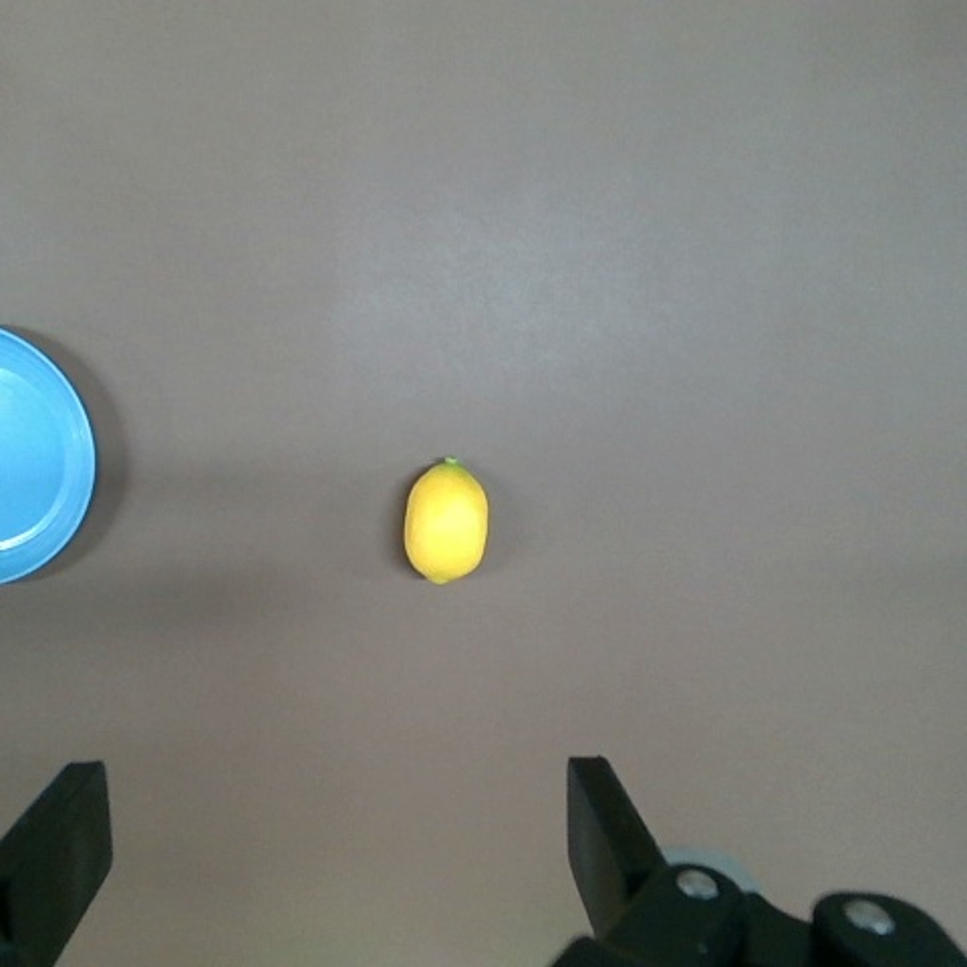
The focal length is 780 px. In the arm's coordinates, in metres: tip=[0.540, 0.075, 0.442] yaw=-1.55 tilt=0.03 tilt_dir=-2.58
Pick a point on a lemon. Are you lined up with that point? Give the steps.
Lemon: at (448, 512)
Going straight down, the gripper lands at: (362, 481)
Error right in the picture ~ 0.062 m
Error up in the picture ~ -0.016 m
Picture right, in the arm's axes = (cos(yaw), sin(yaw)) = (cos(-1.55), sin(-1.55)) = (0.021, -1.000)
Picture up, in the arm's axes = (-sin(yaw), cos(yaw)) = (1.000, 0.021)
Move = error right * picture right + error up * picture up = 0.062 * (0.021, -1.000) + (-0.016) * (1.000, 0.021) = (-0.015, -0.062) m
Goal = tip + move = (0.540, 0.075) + (-0.015, -0.062) = (0.525, 0.013) m
Distance to move = sqrt((-0.015)**2 + (-0.062)**2) = 0.064 m
Lined up (within 0.02 m)? 0.064 >= 0.02, so no
